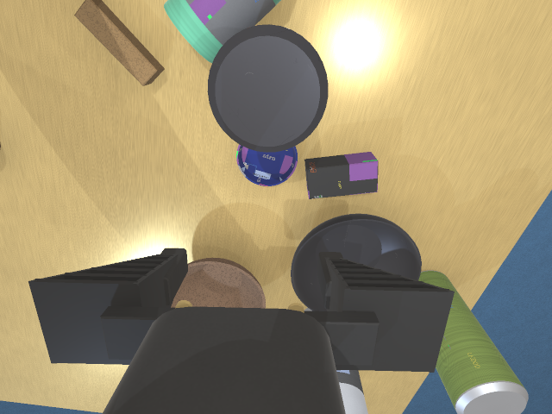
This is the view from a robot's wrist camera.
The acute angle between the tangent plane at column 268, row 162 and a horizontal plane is 0 degrees.
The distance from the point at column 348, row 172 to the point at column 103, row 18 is 8.5 inches.
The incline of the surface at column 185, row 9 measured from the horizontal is 22 degrees.
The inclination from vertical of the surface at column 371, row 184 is 90 degrees.
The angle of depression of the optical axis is 62 degrees.
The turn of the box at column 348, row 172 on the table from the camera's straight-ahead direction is 81 degrees.
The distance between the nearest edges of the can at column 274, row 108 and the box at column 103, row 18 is 2.5 inches.
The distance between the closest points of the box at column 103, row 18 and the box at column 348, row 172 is 5.5 inches.
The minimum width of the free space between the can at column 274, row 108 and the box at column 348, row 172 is 2.1 inches.
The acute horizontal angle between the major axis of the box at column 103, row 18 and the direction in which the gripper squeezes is 49 degrees.
